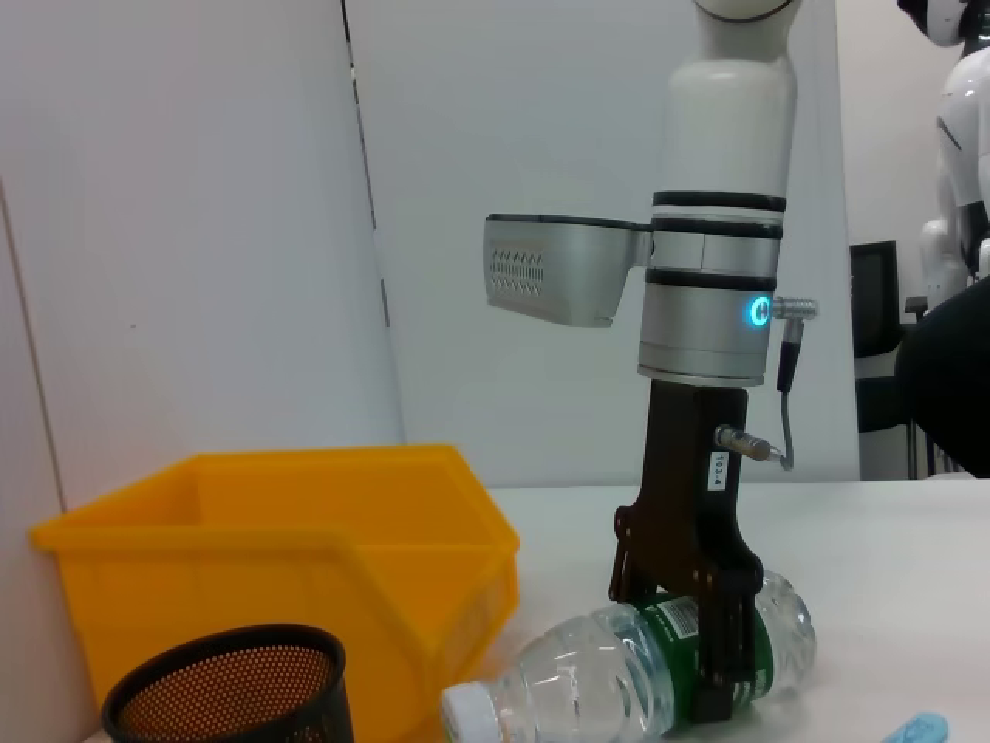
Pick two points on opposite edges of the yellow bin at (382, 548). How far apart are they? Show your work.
Physical size ≈ 23.4 cm
Opposite edges: (70, 608), (516, 589)
Size in the image = √((516 - 70)² + (608 - 589)²) = 446 px
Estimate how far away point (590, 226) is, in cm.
39.7
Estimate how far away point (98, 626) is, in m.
0.493
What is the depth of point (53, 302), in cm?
50.7
